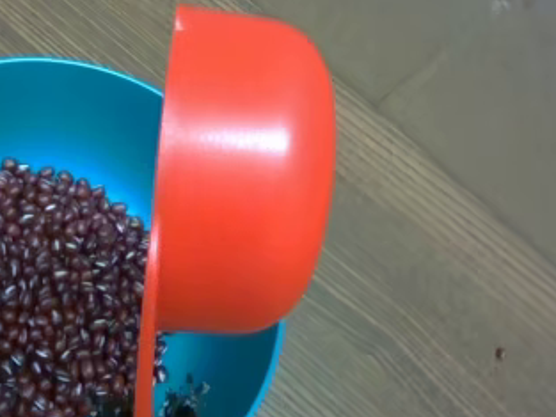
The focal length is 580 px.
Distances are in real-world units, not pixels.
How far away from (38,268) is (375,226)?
9.66 inches

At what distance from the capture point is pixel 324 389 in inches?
13.27

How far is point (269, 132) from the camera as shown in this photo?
0.328 feet

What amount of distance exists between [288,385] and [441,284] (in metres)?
0.143

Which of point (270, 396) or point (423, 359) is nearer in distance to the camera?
point (270, 396)

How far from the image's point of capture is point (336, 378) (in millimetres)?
344

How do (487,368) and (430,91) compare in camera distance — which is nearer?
(487,368)

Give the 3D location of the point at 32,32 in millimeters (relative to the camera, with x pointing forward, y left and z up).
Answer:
(333, 149, 108)

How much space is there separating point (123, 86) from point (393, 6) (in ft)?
0.778

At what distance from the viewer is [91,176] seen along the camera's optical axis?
26.1 centimetres

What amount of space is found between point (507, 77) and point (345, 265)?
159 mm

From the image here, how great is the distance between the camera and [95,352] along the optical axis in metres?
0.226

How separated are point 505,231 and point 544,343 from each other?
0.272 ft

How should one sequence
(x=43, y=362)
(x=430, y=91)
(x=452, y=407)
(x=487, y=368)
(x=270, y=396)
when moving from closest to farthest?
(x=43, y=362)
(x=270, y=396)
(x=452, y=407)
(x=487, y=368)
(x=430, y=91)

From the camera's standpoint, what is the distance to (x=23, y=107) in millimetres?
225

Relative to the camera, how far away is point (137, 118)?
239mm

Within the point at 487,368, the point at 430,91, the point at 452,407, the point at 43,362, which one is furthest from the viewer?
the point at 430,91

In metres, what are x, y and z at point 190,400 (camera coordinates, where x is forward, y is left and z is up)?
(0.230, 0.035, -0.078)

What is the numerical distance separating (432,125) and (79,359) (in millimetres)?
321

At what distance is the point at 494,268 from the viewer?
44.6cm

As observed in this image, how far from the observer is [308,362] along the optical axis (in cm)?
33.9

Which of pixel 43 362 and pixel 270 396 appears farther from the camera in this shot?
pixel 270 396

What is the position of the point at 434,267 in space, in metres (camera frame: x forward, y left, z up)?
(0.418, -0.102, -0.040)
